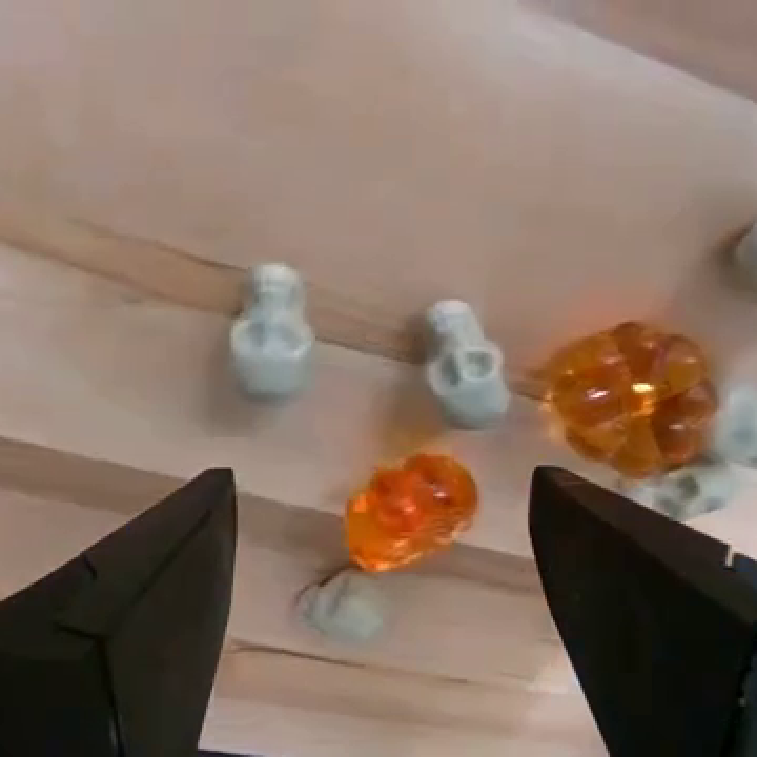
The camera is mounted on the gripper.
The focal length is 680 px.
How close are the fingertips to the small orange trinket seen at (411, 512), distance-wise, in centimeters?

0.4 cm

